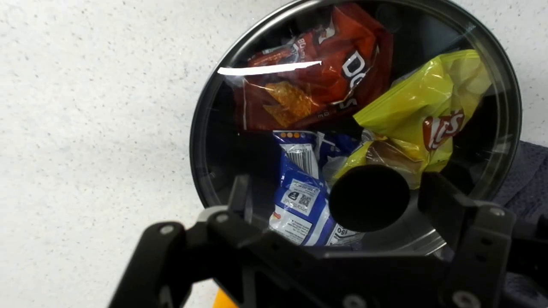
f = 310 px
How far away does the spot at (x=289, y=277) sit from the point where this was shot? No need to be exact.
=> About 8 centimeters
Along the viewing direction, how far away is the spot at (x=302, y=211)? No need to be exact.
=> About 31 centimeters
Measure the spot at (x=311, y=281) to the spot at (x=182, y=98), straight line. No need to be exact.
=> About 27 centimeters
